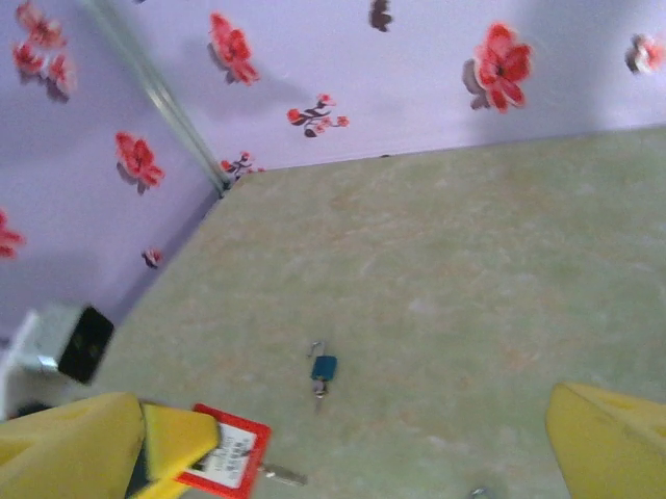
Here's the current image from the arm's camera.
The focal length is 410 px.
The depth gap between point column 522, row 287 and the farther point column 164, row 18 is 25.2 cm.
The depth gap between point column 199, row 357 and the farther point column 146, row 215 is 25.3 cm.
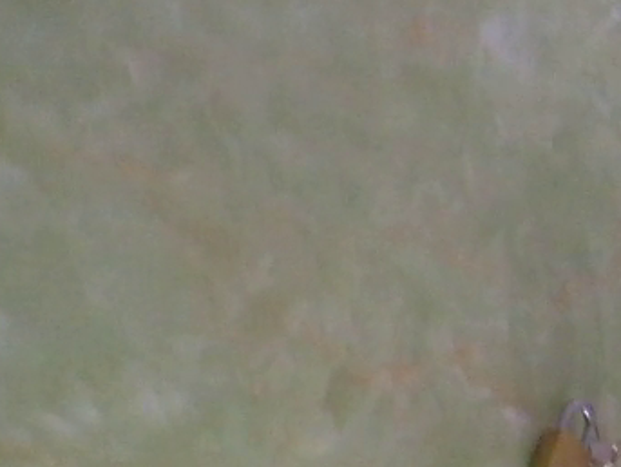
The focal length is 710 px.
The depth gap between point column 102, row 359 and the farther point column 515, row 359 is 8.9 cm.
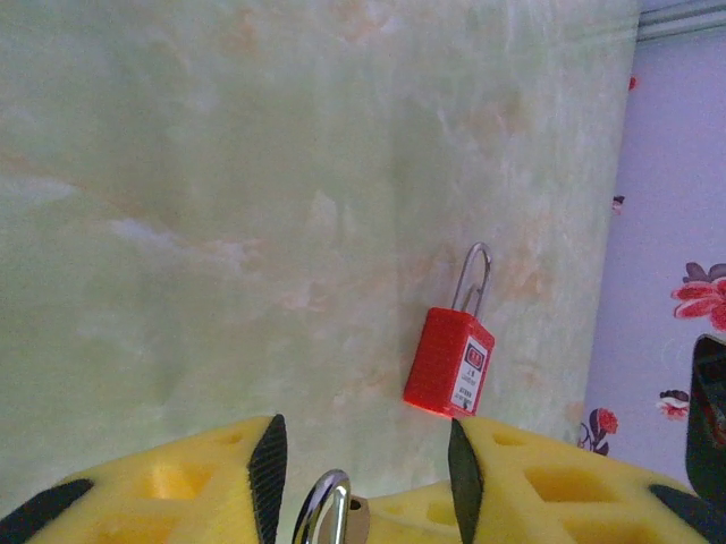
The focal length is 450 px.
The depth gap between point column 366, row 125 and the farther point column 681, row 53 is 43.1 cm.
